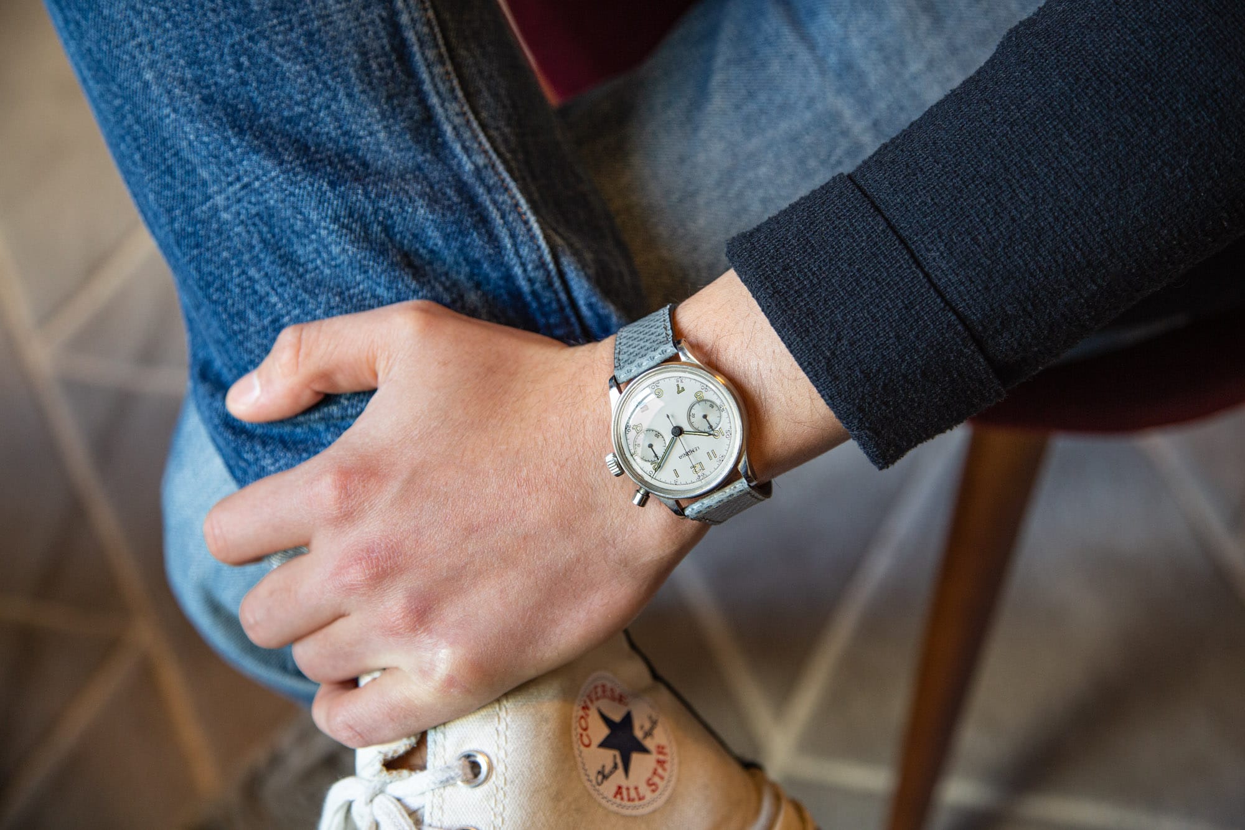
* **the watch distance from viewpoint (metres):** 0.327
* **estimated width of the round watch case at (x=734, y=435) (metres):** 0.038
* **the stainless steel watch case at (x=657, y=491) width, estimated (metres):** 0.043
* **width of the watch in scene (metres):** 0.041
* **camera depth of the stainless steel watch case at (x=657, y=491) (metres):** 0.323
